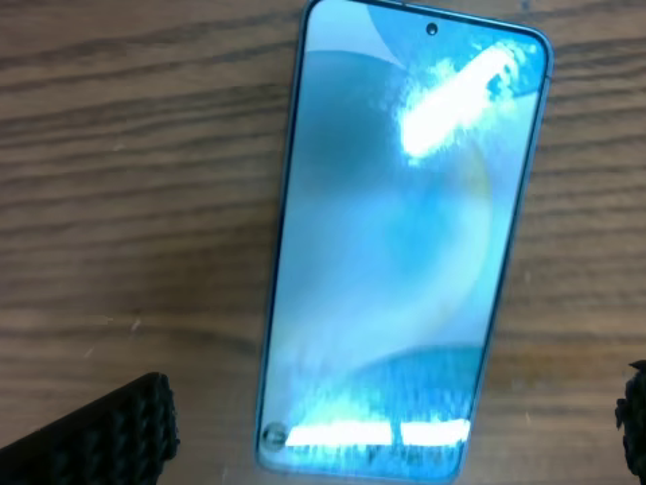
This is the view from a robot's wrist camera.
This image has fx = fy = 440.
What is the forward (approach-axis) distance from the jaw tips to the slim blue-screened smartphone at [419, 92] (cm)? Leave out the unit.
6.6

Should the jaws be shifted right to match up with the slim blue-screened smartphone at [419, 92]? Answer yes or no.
yes

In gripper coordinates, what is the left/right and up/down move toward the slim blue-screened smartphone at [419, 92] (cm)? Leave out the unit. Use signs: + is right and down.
[1.1, -5.5]

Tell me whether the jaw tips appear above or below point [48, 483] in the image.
above

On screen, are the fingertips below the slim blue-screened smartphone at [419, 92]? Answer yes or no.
yes

